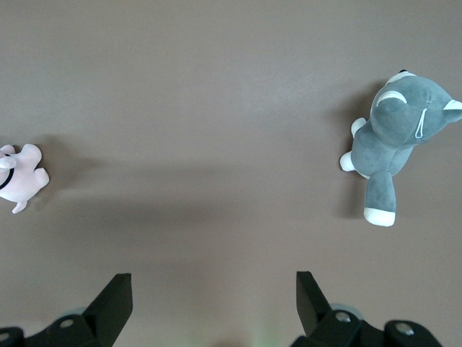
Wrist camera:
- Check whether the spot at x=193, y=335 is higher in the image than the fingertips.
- no
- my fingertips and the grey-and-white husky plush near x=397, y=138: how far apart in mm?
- 426 mm
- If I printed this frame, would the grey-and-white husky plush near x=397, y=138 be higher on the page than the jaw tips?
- yes
